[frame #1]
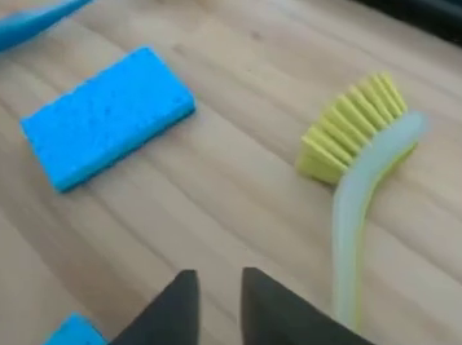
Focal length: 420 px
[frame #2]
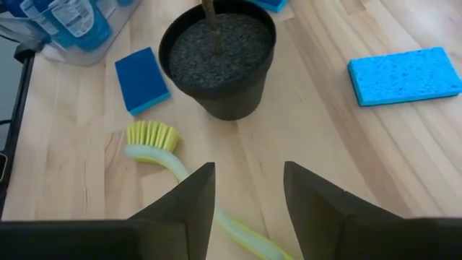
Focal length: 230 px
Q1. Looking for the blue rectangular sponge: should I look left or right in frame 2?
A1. Left.

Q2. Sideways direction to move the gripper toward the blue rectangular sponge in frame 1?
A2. Left.

